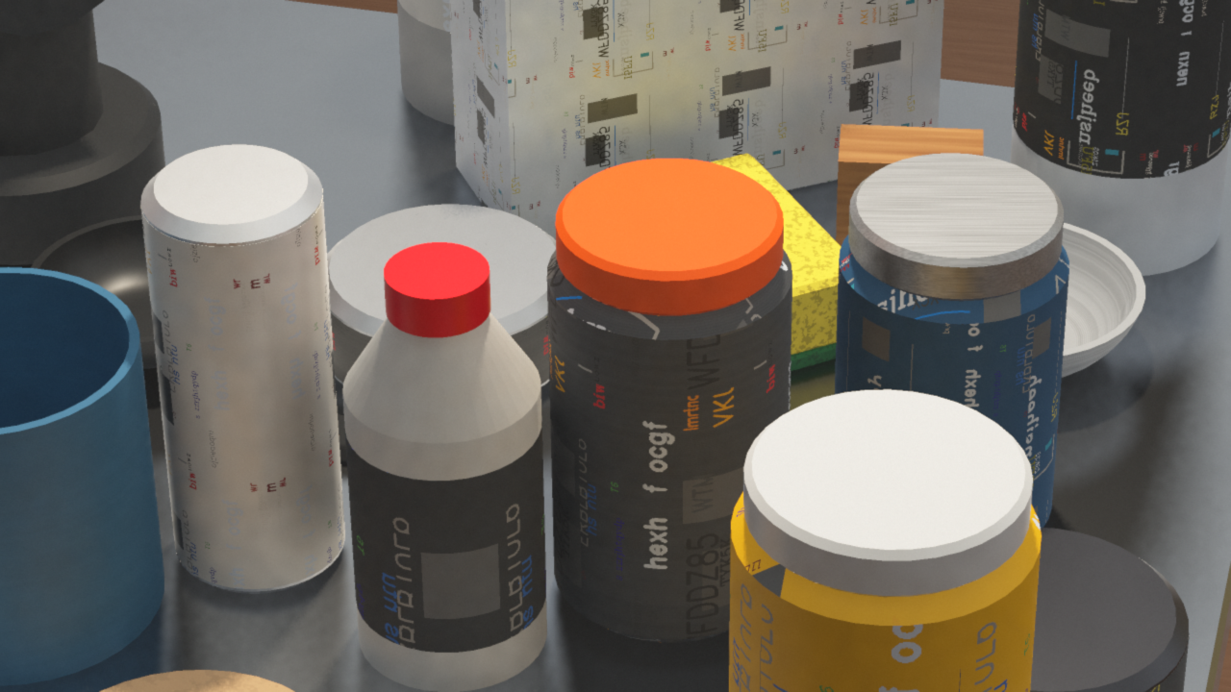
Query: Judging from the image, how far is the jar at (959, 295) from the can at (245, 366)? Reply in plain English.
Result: It's about 210 mm.
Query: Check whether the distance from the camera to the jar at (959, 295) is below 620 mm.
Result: no
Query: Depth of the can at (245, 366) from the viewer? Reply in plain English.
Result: It's 1022 mm away.
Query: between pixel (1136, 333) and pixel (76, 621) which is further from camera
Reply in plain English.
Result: That would be pixel (1136, 333).
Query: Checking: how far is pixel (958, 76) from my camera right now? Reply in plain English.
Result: Estimated at 2811 mm.
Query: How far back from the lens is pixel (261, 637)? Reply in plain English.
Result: Around 1056 mm.
